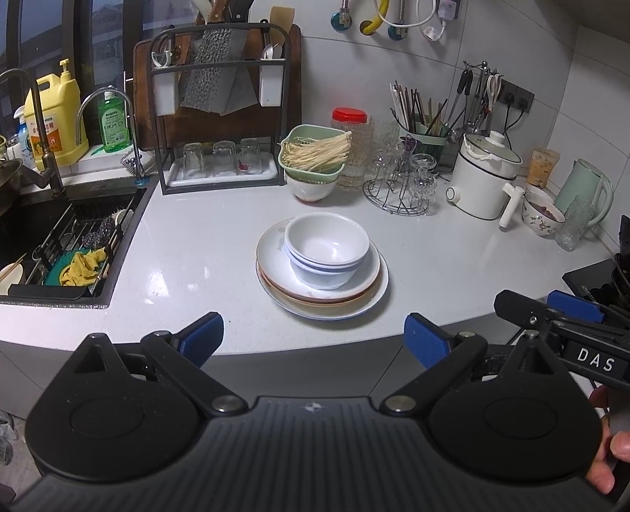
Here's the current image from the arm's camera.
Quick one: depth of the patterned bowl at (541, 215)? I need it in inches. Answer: Somewhere near 24.4 inches.
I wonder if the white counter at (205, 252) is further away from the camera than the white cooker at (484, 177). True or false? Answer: false
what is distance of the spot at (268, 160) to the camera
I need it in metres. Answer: It's 0.732 metres away.
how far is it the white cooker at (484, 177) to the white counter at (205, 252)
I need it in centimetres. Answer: That's roughly 64.1 centimetres.
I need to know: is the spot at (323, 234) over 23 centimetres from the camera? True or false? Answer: true
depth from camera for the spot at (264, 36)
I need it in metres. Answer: 0.503 metres or so.
